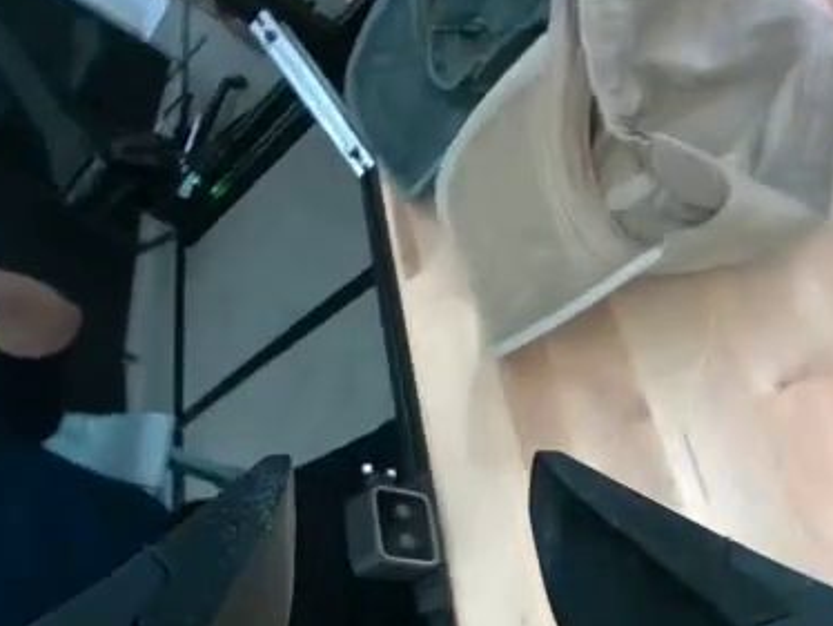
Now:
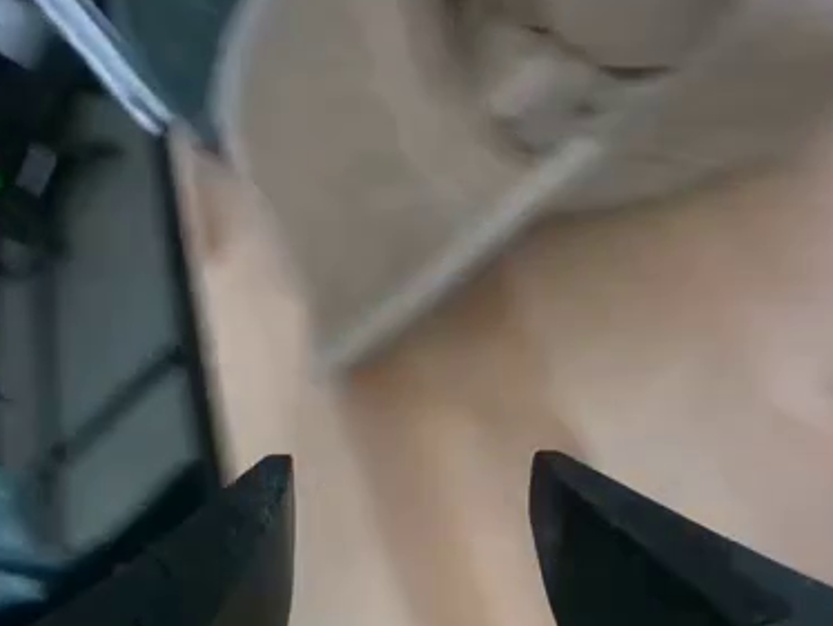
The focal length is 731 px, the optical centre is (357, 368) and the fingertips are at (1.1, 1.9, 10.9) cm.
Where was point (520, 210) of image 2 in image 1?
[625, 279]
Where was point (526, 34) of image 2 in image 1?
[634, 163]
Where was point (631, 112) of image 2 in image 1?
[681, 242]
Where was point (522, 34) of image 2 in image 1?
[632, 162]
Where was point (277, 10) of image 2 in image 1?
[483, 134]
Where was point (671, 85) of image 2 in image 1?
[704, 231]
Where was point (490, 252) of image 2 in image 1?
[606, 297]
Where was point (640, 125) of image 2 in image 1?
[687, 249]
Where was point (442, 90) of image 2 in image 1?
[582, 190]
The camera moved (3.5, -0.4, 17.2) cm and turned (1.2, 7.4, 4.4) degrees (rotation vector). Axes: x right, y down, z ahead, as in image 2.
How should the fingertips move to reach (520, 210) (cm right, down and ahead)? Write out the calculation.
In image 1: (625, 279)
Lens distortion: small
With the camera's turn undone = (625, 279) rotated by (-1.2, -7.4, -4.4) degrees = (515, 282)
Disparity in y = 282 − 210 = 72 px
Pixels from centre = 282 − 368 = -86 px
Depth = (focal length × move down − pixels from centre × move ahead) ÷ disparity = (731 × (-0.4) − (-86) × 17.2) ÷ 72 = (-292.4 − (-1479.2)) ÷ 72 = 1186.8 ÷ 72 = 16.5 cm
Right of the camera = (x − centre x) × depth ÷ focal length = (520 − 357) × 16.5 ÷ 731 = 3.7 cm
Down from the camera = (y − centre y) × depth ÷ focal length = (210 − 368) × 16.5 ÷ 731 = -3.6 cm
Offset = (right, down, depth) − fingertips = (3.7, -3.6, 16.5) − (1.1, 1.9, 10.9) = (2.6, -5.5, 5.6) cm
Would the fingertips close on that exact spot? no
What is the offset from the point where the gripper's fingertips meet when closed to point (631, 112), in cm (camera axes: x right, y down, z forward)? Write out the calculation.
In image 1: (681, 242)
Lens distortion: small
With the camera's turn undone = (681, 242) rotated by (-1.2, -7.4, -4.4) degrees = (563, 243)
Disparity in y = 243 − 112 = 131 px
Pixels from centre = 243 − 368 = -125 px
Depth = (focal length × move down − pixels from centre × move ahead) ÷ disparity = (731 × (-0.4) − (-125) × 17.2) ÷ 131 = (-292.4 − (-2150)) ÷ 131 = 1857.6 ÷ 131 = 14.2 cm
Right of the camera = (x − centre x) × depth ÷ focal length = (631 − 357) × 14.2 ÷ 731 = 5.3 cm
Down from the camera = (y − centre y) × depth ÷ focal length = (112 − 368) × 14.2 ÷ 731 = -5.0 cm
Offset = (right, down, depth) − fingertips = (5.3, -5.0, 14.2) − (1.1, 1.9, 10.9) = (4.2, -6.9, 3.3) cm
Would the fingertips close on that exact spot? no
